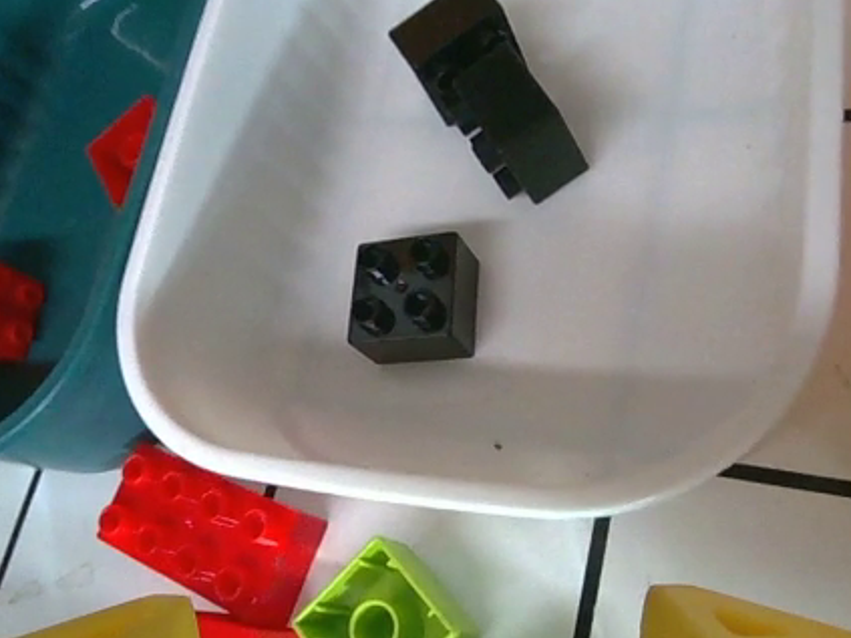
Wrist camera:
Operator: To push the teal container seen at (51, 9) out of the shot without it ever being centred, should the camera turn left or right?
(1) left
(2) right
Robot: 2
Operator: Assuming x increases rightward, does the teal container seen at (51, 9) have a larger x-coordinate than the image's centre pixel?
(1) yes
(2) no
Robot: 2
